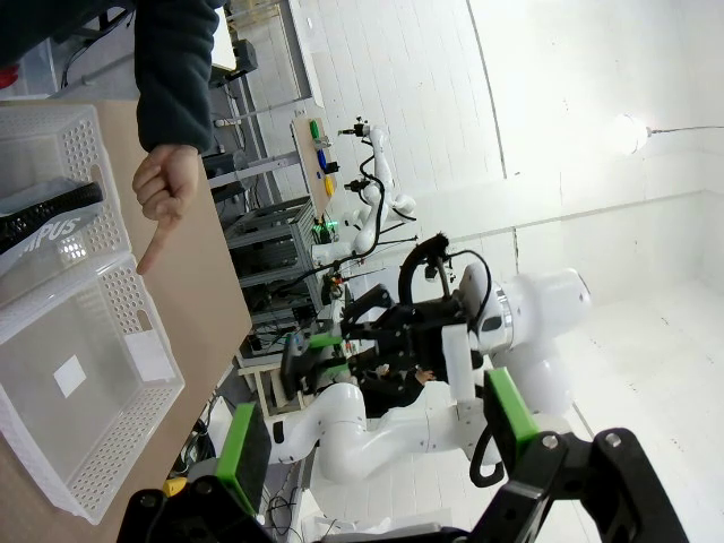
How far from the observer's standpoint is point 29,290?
369 mm

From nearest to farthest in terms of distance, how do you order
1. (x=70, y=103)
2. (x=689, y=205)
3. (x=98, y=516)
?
(x=98, y=516) → (x=70, y=103) → (x=689, y=205)

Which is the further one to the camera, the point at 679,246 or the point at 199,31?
the point at 679,246

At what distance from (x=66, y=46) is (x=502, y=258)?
372.4 cm

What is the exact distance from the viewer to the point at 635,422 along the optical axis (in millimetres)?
2232

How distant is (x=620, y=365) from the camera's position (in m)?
2.847

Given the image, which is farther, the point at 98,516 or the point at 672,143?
the point at 672,143

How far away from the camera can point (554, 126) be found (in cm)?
329.6

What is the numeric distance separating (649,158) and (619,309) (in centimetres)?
156.8

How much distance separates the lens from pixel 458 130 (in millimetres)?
3431

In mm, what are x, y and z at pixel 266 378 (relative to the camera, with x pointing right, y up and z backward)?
(-710, -733, -2876)

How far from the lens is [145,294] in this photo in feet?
1.689

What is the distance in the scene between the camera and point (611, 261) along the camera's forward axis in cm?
365.6

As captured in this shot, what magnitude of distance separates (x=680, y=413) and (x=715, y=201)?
2.487 metres

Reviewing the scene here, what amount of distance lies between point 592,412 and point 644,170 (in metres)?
2.445

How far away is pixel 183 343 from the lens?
0.708 meters

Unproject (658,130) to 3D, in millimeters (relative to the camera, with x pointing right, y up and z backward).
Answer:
(2871, 1431, -3088)

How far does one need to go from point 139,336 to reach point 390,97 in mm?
3354

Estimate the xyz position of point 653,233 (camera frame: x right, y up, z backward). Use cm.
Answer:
(298.8, 45.4, -349.8)

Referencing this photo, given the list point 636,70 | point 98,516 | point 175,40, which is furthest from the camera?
point 636,70

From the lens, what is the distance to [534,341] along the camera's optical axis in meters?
0.467

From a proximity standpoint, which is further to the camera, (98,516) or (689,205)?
(689,205)

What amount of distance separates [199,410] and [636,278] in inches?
171.55
